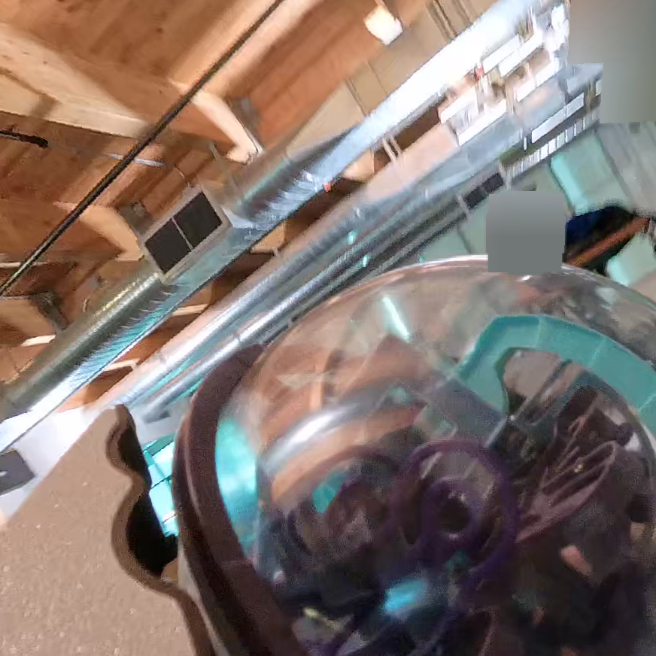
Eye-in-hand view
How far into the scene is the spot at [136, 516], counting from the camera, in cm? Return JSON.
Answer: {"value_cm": 9.9}
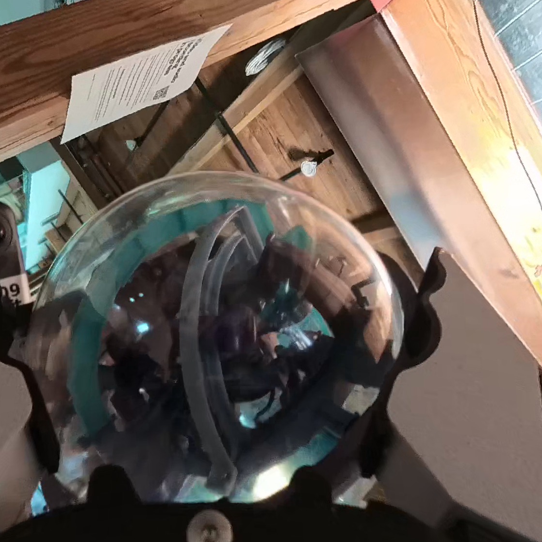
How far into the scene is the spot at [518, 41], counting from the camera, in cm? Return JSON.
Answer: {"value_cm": 127.6}
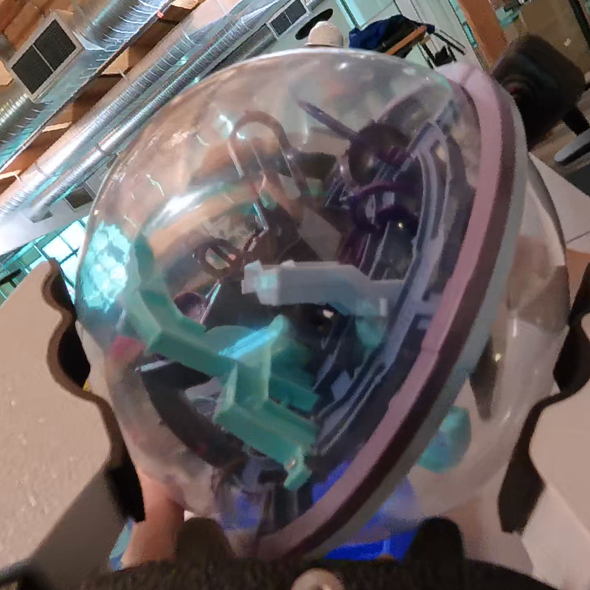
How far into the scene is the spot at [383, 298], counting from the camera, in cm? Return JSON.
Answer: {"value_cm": 9.2}
